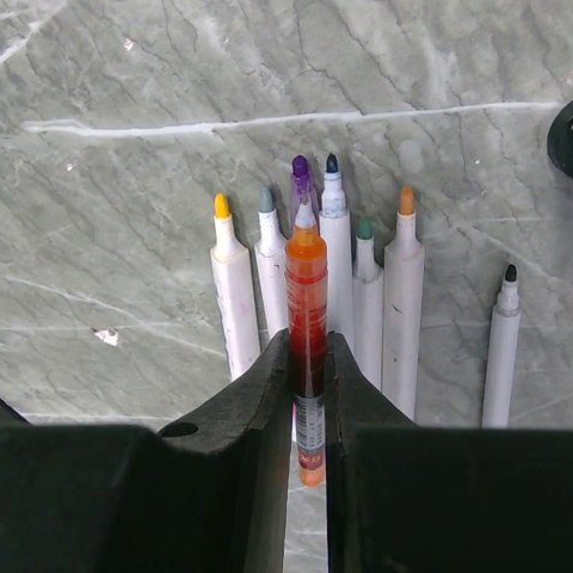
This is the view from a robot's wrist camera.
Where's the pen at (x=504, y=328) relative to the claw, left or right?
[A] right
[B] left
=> [A]
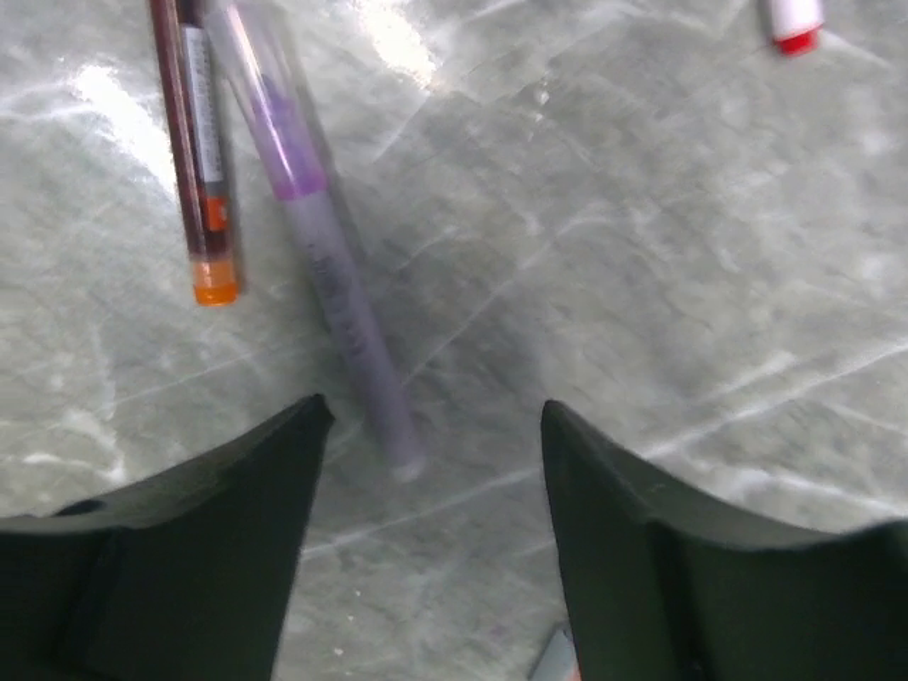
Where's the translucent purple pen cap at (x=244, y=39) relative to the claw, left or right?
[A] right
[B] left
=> [B]
